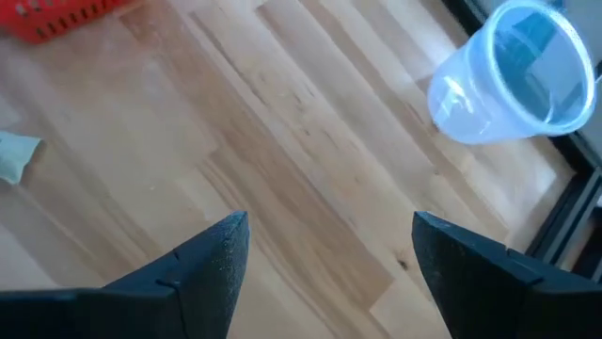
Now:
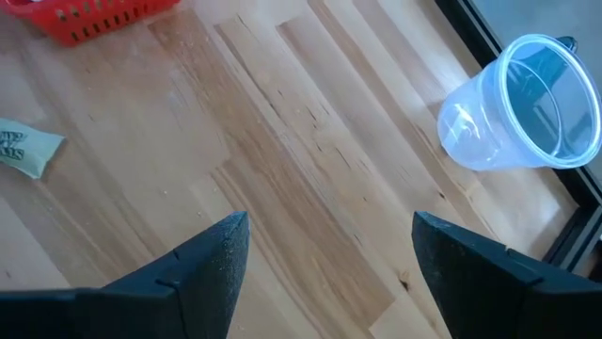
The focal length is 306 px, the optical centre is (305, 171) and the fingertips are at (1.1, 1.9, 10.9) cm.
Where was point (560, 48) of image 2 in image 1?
[548, 10]
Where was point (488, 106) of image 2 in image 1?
[478, 78]
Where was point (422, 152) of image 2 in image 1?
[414, 129]
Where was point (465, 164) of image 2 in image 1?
[457, 138]
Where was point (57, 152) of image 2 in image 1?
[34, 155]
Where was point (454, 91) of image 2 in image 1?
[442, 64]
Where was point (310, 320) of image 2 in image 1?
[310, 306]
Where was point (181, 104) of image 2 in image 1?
[160, 96]
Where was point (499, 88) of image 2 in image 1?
[487, 57]
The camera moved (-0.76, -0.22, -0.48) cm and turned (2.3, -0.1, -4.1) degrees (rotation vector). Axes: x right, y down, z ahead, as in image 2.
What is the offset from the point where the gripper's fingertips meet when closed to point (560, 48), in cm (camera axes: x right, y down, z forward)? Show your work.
Same point in image 1: (548, 10)
Lens distortion: small
Corrected for the turn = (548, 10) rotated by (-2.3, 0.1, 4.1) degrees = (555, 42)
Shift in y = 42 − 48 = -6 px, too small to triangulate
Depth ≈ 24.1 cm
Right of the camera ≈ 20.3 cm
Down from the camera ≈ -9.8 cm
Offset = (right, down, depth) − fingertips = (20.3, -9.8, 24.1) − (1.1, 1.9, 10.9) = (19.2, -11.7, 13.2) cm
If I closed now, would that point be between the fingertips? no
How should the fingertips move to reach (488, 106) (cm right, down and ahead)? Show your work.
Same point in image 1: (478, 78)
Lens distortion: small
Corrected for the turn = (478, 78) rotated by (-2.3, 0.1, 4.1) degrees = (483, 104)
Shift in x = 483 − 488 = -5 px, too small to triangulate
Depth ≈ 22.6 cm
Right of the camera ≈ 13.7 cm
Down from the camera ≈ -4.8 cm
Offset = (right, down, depth) − fingertips = (13.7, -4.8, 22.6) − (1.1, 1.9, 10.9) = (12.6, -6.7, 11.7) cm
If I closed now, would that point be between the fingertips? no
